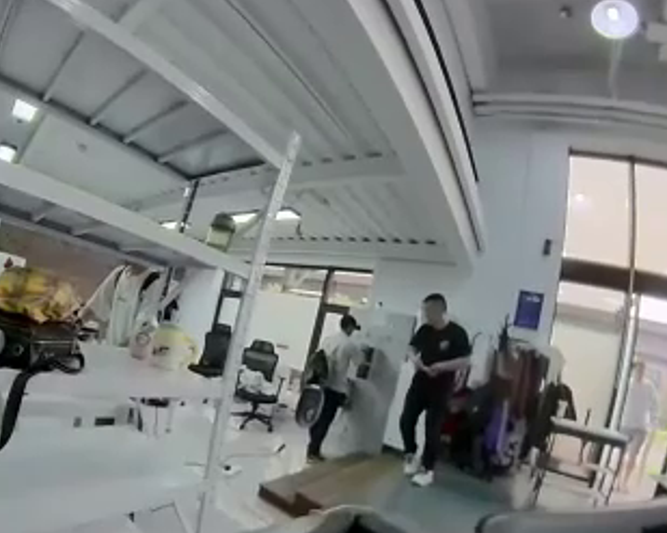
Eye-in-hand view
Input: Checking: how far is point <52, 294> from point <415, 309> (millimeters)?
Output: The distance is about 3894 millimeters.
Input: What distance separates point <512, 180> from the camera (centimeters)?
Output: Depth: 410.2 centimeters.
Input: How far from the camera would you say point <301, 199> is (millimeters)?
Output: Roughly 4122 millimeters from the viewpoint.
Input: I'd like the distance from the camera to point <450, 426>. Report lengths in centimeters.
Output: 311.0 centimeters or so.
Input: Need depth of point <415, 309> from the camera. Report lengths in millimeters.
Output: That's 4109 millimeters.
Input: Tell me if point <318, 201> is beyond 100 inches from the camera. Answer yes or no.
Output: Yes.
